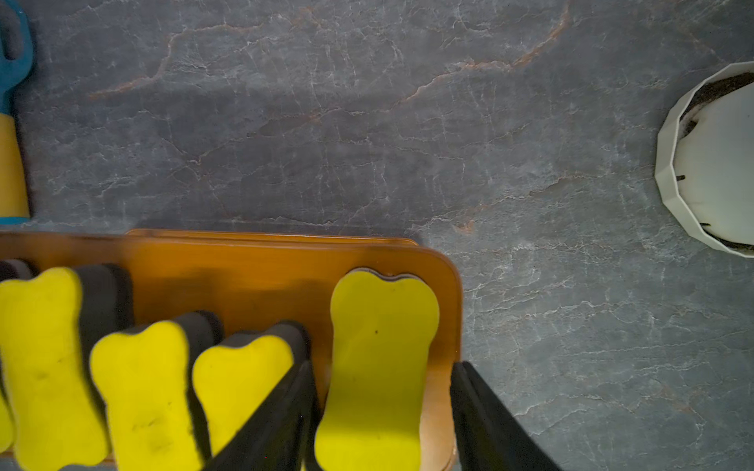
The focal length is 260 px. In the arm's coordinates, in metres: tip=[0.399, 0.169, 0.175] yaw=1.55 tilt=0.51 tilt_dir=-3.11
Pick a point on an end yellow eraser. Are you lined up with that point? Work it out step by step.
End yellow eraser: pixel (383, 311)
Going straight down, the gripper lands at: (380, 379)
Offset right in the picture ≈ 0.002 m
Offset up in the picture ≈ 0.022 m
Picture right, in the arm's axes = (cos(yaw), sin(yaw)) = (cos(1.55), sin(1.55)) = (0.021, 1.000)
Picture up, in the arm's axes = (-sin(yaw), cos(yaw)) = (-1.000, 0.021)
Move = offset right · picture right + offset up · picture up = 0.002 · (0.021, 1.000) + 0.022 · (-1.000, 0.021) = (-0.022, 0.002) m
New position = tip + move = (0.399, 0.169) + (-0.022, 0.002) = (0.377, 0.171) m
Distance to move = √((-0.022)² + 0.002²) = 0.022 m
Lined up (within 0.02 m)? 0.022 ≥ 0.02, so no
